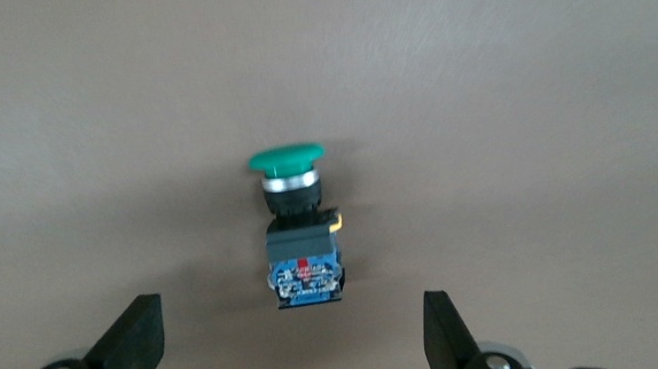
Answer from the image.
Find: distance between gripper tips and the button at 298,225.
About 5.9 centimeters.
